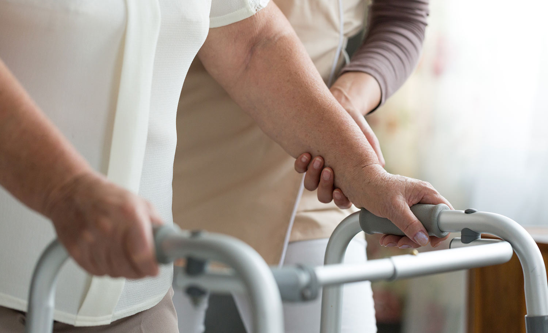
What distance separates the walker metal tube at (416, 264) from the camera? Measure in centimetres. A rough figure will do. 92
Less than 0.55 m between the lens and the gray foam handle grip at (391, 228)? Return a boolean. False
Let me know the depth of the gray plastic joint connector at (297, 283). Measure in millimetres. 817
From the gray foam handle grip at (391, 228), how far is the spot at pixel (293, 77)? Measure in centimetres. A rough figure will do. 31
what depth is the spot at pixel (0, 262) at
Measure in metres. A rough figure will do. 1.00
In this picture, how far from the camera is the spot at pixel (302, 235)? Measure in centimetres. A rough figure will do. 149
